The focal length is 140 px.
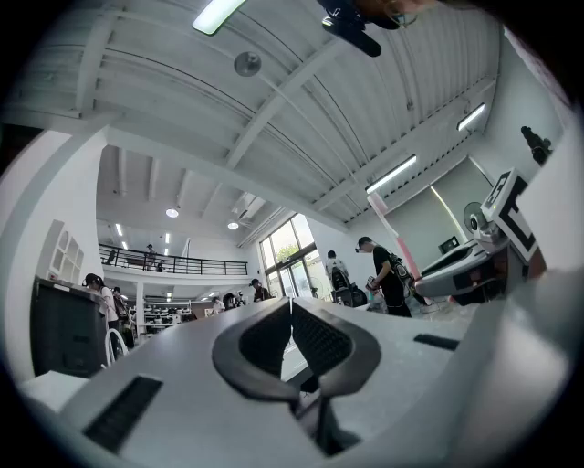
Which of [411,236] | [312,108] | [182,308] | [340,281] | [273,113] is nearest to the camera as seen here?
[273,113]

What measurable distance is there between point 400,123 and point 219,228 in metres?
8.41

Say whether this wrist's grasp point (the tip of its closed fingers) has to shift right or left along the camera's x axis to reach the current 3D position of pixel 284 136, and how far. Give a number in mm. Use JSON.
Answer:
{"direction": "left", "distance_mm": 108}

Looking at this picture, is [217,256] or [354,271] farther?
[217,256]

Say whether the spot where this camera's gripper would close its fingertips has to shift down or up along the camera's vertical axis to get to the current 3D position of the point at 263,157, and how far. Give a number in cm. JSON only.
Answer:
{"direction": "up", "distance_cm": 107.1}

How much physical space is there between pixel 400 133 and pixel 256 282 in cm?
447.9

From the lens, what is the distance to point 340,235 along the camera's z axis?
4.49 m

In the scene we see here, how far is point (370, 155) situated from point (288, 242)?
16.570 ft

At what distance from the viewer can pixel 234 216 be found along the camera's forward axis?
23.394 feet

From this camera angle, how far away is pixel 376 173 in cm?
259.6

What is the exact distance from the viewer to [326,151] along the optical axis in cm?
190.6

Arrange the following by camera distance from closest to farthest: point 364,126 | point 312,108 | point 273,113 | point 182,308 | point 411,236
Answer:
point 273,113 → point 312,108 → point 364,126 → point 411,236 → point 182,308

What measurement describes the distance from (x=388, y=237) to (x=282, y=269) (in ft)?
15.54

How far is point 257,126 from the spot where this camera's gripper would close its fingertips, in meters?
1.62

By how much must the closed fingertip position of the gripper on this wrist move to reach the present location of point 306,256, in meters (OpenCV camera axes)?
(0.582, 0.981, 5.633)

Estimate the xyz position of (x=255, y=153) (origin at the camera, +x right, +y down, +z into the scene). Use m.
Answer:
(-0.476, -1.038, 1.636)

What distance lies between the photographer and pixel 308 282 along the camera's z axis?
5.40 meters

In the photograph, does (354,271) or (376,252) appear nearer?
(376,252)

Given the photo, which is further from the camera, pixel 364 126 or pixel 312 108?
pixel 364 126

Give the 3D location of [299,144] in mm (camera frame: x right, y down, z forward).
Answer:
(104, -1200, 1709)

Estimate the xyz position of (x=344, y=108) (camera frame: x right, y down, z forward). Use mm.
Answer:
(669, -1584, 1346)

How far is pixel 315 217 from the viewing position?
3.00m

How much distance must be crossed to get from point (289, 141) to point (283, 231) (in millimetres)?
5463

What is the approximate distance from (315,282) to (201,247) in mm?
5766

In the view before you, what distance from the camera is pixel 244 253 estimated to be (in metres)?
7.94

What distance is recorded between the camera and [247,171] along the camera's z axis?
171.9 cm

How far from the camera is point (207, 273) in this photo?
5.77 metres
